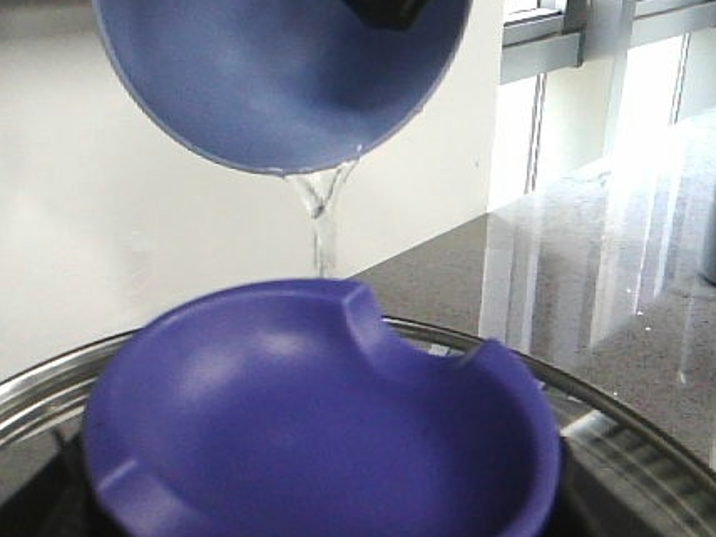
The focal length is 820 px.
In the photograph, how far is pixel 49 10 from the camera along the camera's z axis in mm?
470

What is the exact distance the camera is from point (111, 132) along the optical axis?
52.6cm

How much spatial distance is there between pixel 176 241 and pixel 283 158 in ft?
0.971

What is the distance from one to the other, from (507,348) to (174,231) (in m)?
0.498

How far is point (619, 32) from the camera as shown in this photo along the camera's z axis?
1599 millimetres

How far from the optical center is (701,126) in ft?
4.205

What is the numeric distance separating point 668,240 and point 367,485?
832 mm

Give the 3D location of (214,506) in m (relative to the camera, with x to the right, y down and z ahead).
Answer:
(-0.018, 0.029, 0.102)

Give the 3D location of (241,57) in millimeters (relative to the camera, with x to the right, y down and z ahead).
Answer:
(-48, -87, 336)

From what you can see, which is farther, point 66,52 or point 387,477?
point 66,52

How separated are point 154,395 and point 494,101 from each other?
0.808m

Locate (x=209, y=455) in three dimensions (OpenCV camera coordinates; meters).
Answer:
(-0.019, 0.024, 0.108)

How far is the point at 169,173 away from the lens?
57.3cm

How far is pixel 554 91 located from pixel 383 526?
66.06 inches

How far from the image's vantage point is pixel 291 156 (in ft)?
1.057

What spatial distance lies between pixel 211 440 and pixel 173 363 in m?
0.012

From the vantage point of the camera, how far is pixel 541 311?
28.61 inches

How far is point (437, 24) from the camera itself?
1.086 ft

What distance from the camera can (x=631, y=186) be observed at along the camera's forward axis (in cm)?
102.5

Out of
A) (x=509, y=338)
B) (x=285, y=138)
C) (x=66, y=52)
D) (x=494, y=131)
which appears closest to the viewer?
(x=285, y=138)

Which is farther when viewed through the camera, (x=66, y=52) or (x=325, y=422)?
(x=66, y=52)

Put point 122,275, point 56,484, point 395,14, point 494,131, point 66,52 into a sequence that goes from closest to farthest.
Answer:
point 56,484 < point 395,14 < point 66,52 < point 122,275 < point 494,131

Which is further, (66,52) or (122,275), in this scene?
(122,275)
